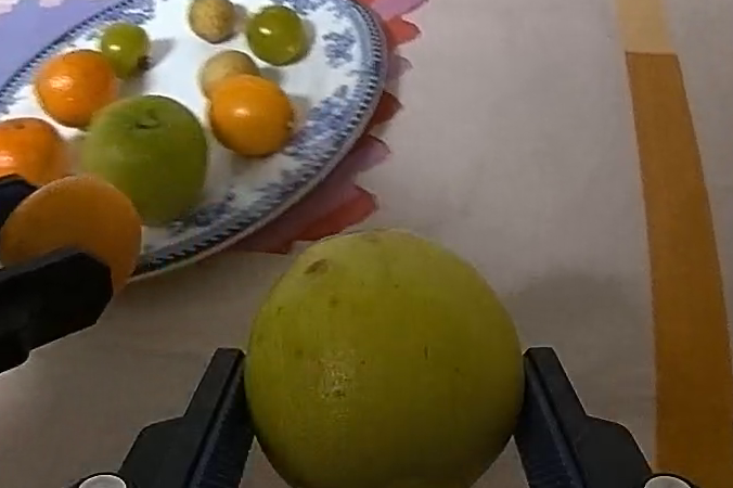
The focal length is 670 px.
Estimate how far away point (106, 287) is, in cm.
12.8
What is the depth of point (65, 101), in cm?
28.3
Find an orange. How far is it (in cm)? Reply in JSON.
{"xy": [76, 213], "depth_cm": 13.6}
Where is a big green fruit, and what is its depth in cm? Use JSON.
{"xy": [142, 144], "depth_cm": 22.3}
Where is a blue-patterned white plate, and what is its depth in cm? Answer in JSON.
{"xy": [334, 86], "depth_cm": 28.0}
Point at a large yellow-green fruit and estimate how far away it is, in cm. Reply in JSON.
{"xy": [383, 355], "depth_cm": 9.1}
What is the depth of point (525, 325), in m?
0.198
